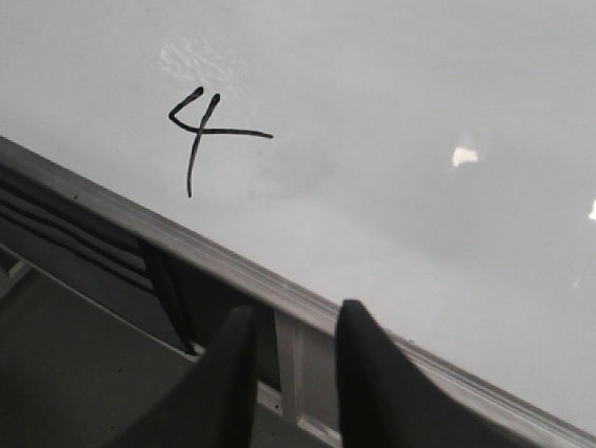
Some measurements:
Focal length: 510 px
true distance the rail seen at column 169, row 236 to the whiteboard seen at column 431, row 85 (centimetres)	19.0
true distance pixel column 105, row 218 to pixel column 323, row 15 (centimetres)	19.9
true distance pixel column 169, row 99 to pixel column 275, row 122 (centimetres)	7.6
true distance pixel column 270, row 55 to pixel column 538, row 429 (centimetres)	24.8
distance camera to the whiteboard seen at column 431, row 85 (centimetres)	26.4
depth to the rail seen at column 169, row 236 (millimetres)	343
